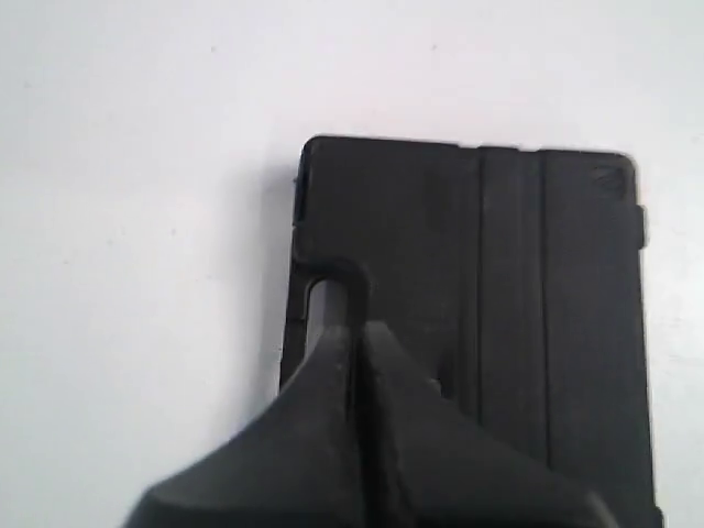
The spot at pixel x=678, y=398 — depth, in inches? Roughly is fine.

Depth: 14 in.

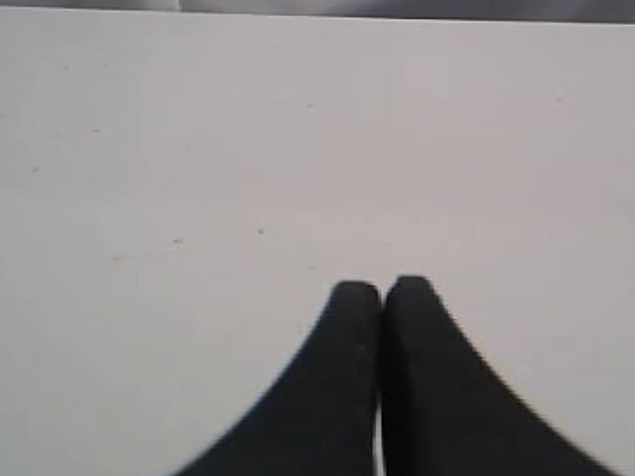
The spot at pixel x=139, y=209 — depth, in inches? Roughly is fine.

Depth: 19 in.

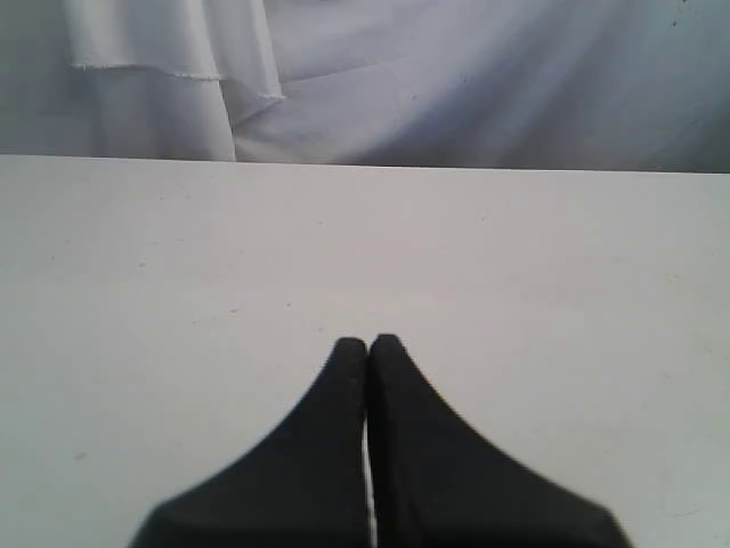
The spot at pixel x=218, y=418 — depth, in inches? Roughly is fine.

Depth: 14 in.

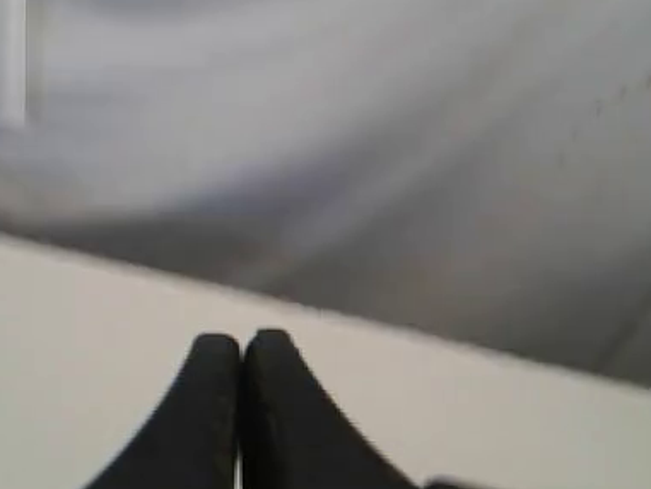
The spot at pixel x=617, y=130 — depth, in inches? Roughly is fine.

Depth: 35 in.

